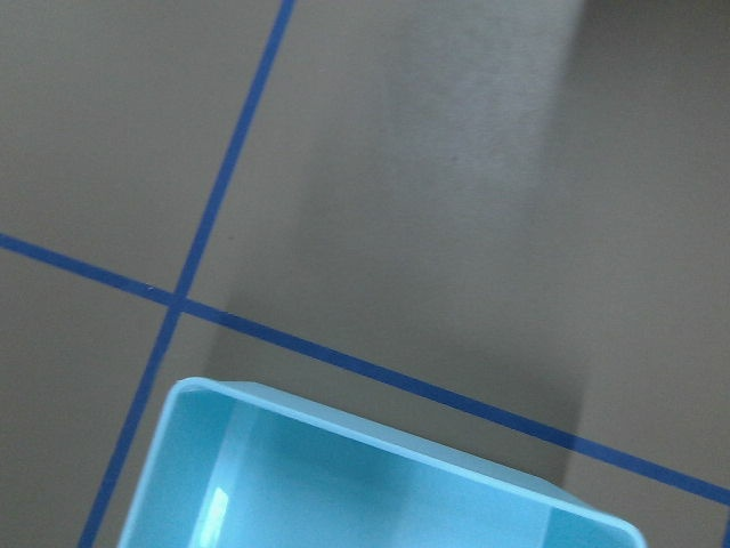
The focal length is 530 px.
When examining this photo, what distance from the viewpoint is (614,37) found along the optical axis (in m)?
0.41

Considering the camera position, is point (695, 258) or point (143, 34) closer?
point (695, 258)

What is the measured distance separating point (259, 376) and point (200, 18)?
287 millimetres

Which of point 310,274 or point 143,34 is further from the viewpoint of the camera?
point 143,34

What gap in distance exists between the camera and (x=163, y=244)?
1.309 feet

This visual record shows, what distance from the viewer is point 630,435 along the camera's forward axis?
1.226 ft

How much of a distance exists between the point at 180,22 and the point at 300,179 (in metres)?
0.16

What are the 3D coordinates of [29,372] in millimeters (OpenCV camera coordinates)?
(-250, 75, 390)

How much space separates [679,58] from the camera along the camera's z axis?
0.41 metres

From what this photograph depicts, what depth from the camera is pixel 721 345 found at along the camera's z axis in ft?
1.25

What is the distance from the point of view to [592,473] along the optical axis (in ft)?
1.22

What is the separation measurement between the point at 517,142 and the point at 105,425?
1.219 ft

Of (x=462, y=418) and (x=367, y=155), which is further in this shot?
(x=367, y=155)

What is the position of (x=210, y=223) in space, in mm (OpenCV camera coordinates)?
(-118, -37, 400)

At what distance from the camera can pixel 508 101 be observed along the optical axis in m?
0.41

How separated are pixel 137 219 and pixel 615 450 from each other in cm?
39.0

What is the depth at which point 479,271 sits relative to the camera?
0.39 meters

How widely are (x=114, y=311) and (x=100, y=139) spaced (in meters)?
0.14

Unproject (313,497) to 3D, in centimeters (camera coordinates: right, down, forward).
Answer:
(-3.7, 15.9, 37.1)

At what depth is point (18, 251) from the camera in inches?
15.81

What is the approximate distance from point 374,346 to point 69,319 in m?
0.23
